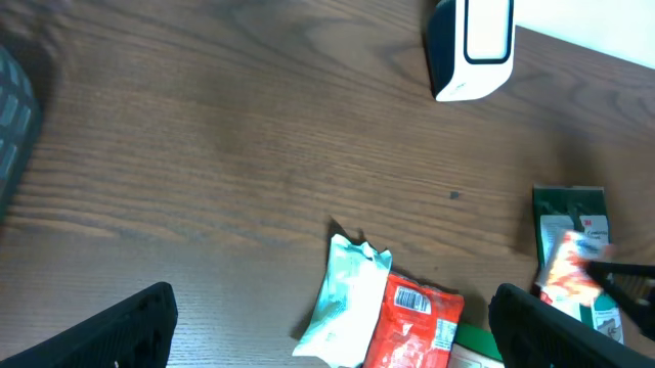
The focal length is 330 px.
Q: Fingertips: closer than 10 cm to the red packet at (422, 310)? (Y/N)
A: N.
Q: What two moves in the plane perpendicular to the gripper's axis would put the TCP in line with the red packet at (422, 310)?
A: 10.1 cm to the right, then 21.2 cm down.
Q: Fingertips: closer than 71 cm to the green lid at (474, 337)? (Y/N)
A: Y.
